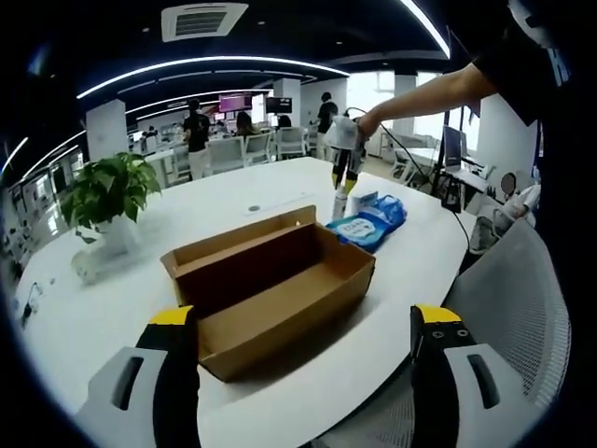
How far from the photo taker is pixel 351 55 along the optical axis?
3534 mm

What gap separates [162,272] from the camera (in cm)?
36.9

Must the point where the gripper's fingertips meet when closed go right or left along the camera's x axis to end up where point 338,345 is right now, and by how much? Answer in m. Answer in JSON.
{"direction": "right", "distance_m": 0.052}

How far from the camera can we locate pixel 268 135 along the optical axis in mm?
2617

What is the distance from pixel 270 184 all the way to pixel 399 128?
492.8cm

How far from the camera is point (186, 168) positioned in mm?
2550

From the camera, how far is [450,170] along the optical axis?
2.665 ft

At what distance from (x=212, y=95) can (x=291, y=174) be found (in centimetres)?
644.6

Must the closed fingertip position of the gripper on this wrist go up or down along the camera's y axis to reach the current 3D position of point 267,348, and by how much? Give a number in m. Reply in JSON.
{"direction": "down", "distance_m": 0.105}

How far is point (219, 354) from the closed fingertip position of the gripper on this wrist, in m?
0.12

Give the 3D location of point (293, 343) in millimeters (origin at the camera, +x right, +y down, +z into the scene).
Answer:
(-17, 170, 240)

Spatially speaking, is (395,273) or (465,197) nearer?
(395,273)

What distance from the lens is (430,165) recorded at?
184.7cm

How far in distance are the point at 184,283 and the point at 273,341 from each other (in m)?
0.17

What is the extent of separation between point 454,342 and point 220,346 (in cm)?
30.3

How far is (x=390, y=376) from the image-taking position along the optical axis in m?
0.20

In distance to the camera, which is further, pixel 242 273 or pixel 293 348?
pixel 242 273

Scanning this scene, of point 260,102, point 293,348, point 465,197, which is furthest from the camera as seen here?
point 260,102

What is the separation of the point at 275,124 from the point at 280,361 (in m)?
4.08

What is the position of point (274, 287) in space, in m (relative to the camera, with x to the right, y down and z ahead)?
(-0.059, 0.124, 0.359)

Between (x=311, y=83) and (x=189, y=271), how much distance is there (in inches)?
298.85

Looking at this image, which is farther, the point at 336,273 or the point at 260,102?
the point at 260,102

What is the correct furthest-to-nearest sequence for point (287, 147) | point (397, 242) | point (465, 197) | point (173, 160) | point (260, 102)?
point (260, 102) → point (287, 147) → point (173, 160) → point (465, 197) → point (397, 242)

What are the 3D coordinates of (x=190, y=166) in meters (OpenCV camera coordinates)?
(-1.606, -0.775, 2.343)

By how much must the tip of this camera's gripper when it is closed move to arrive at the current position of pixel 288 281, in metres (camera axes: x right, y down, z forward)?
(-0.030, 0.065, 0.247)

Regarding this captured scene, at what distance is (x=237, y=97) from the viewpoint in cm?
285.3

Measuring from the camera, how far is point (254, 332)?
0.887ft
